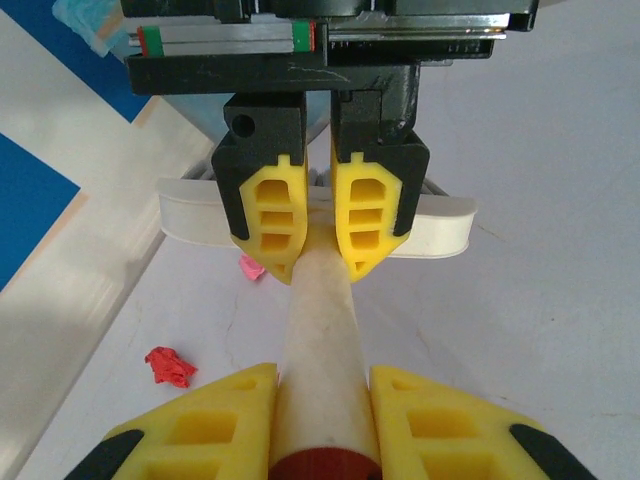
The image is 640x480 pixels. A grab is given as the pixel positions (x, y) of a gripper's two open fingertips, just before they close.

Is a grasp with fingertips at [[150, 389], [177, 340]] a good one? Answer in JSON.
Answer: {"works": false, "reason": "slips"}

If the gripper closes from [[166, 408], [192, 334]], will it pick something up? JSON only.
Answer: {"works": true}

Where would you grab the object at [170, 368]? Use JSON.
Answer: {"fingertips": [[165, 396], [191, 345]]}

